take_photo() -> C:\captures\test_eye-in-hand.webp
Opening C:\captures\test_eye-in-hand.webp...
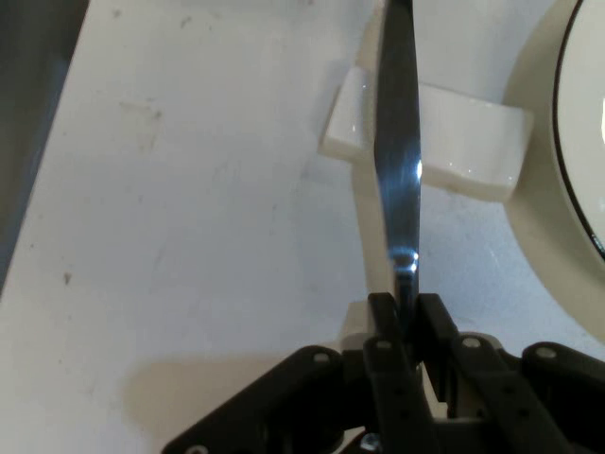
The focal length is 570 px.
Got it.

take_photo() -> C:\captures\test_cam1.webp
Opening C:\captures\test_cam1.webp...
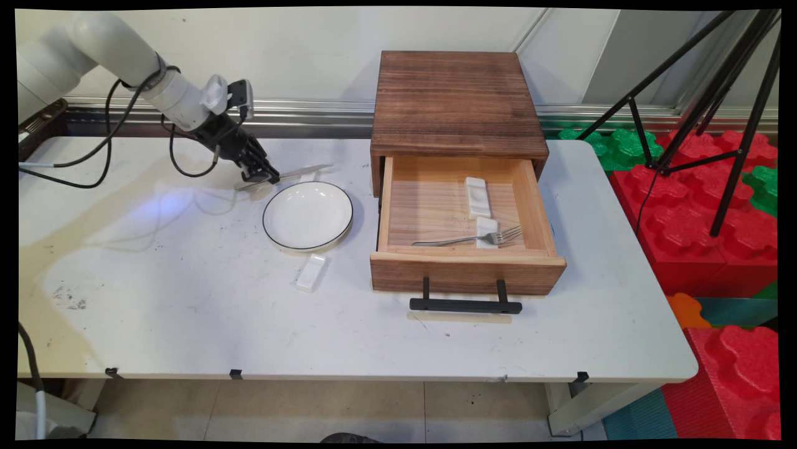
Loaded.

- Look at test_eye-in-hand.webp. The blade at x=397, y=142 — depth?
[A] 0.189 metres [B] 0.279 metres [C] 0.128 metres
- A
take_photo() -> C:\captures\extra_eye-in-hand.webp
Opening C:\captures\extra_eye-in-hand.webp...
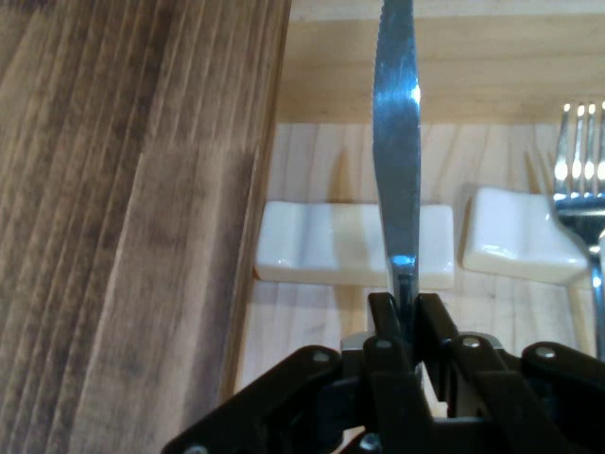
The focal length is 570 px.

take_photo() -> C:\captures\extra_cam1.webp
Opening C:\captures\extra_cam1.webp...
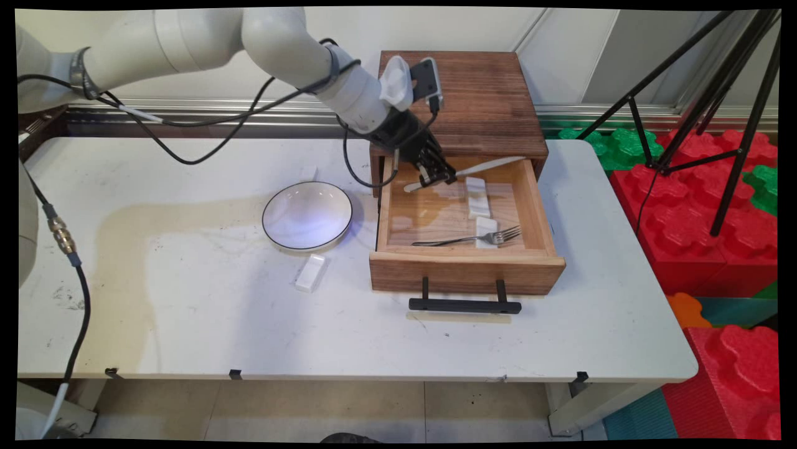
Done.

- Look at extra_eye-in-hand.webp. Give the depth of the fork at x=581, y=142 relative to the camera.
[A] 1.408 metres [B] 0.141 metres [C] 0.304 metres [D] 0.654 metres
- C
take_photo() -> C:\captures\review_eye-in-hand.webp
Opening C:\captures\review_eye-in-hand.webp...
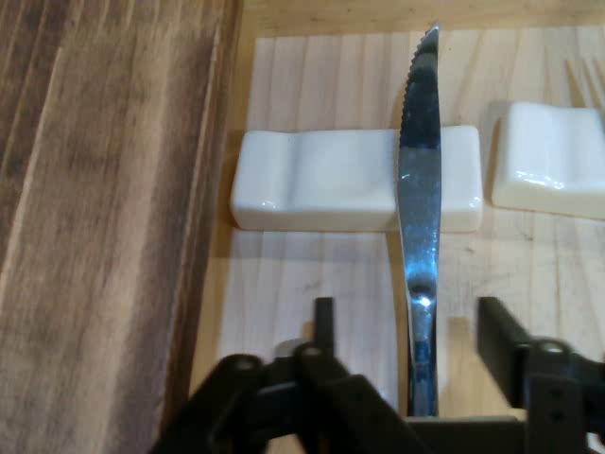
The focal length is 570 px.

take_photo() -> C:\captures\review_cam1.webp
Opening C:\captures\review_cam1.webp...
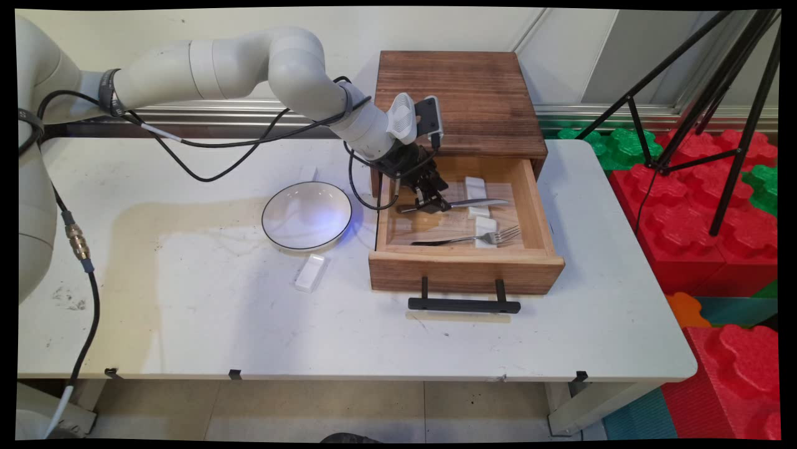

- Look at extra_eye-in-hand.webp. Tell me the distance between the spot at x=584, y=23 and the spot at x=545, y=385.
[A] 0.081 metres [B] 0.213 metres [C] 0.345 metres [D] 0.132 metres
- B
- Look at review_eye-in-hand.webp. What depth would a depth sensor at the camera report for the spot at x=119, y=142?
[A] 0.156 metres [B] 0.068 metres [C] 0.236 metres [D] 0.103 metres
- A
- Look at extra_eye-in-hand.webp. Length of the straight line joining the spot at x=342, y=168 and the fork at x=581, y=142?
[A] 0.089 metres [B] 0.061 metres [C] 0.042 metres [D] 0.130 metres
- D
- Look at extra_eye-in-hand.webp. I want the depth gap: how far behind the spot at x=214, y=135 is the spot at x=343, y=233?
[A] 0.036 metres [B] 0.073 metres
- B
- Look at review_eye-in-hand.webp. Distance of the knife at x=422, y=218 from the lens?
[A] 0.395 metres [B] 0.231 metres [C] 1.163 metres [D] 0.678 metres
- B
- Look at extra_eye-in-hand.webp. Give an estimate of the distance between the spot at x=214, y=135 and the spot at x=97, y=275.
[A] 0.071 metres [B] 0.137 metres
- A
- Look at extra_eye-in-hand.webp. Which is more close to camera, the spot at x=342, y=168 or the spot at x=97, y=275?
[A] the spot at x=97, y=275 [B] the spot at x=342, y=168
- A
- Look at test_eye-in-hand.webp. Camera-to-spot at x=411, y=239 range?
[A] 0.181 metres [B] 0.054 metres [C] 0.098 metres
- A
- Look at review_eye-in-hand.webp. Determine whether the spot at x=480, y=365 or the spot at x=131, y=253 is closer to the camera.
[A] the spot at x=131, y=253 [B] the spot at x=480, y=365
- A
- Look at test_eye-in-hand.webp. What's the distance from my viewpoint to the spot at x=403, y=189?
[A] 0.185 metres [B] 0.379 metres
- A
